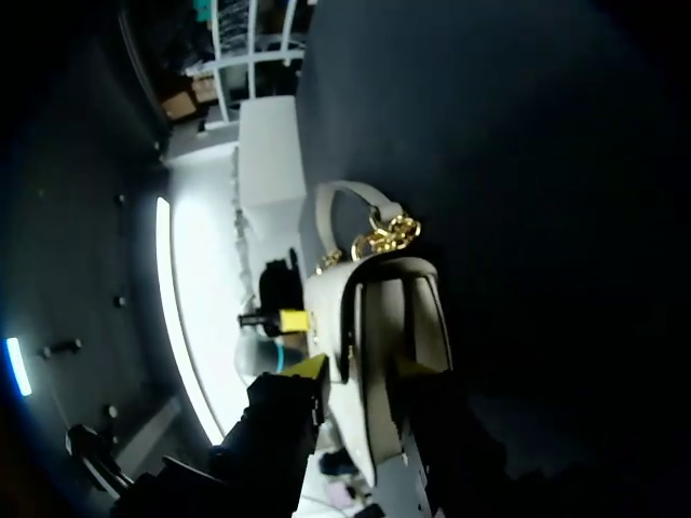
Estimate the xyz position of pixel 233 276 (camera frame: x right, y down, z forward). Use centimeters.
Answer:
(-157.3, 9.9, 264.3)

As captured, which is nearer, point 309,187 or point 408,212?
point 408,212

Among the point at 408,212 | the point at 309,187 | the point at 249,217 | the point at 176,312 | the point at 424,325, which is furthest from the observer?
the point at 176,312

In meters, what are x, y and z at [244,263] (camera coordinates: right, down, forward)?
(-1.010, -0.047, 1.897)

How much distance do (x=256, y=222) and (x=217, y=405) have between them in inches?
124.04

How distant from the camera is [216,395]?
2.358m

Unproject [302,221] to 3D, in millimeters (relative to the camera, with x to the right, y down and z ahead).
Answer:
(-145, -127, 599)

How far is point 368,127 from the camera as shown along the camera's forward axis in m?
0.151

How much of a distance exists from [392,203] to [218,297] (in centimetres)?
305.5

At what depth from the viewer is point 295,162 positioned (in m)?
0.464

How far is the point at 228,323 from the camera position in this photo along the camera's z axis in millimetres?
2559

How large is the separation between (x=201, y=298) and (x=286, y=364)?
2.758 metres

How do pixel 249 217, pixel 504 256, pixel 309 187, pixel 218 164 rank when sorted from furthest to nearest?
pixel 218 164 → pixel 249 217 → pixel 309 187 → pixel 504 256

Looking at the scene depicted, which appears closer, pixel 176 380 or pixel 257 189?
pixel 257 189

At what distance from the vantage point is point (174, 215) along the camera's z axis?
2469 mm

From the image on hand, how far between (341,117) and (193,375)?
3378mm

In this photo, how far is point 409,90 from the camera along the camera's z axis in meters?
0.095

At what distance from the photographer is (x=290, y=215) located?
1.933ft

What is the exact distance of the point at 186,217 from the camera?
2.521m

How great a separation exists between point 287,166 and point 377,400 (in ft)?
1.612

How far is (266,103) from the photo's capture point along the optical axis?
0.439 metres

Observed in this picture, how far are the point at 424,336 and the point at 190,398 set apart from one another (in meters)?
3.263

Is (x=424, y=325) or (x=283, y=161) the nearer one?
(x=424, y=325)
